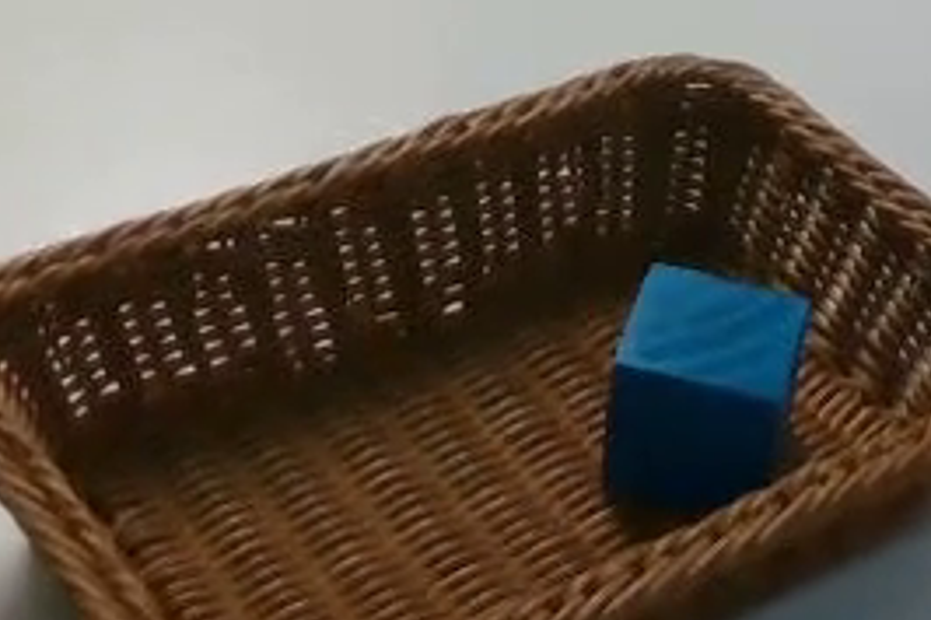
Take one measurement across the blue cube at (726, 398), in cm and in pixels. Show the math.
Physical size ≈ 4.9 cm
Opposite edges: (615, 379), (787, 409)
Apparent size = √((787 − 615)² + (409 − 379)²) = 175 px
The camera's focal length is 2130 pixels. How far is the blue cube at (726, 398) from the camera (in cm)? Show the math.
Distance from the camera = focal length × physical size ÷ apparent size = 2130 × 4.9 ÷ 175 = 59.6 cm
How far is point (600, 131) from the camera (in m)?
0.704
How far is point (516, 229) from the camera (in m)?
0.698
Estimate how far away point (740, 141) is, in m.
0.716
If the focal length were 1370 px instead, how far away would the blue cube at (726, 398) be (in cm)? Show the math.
Distance from the camera = focal length × physical size ÷ apparent size = 1370 × 4.9 ÷ 175 = 38.4 cm
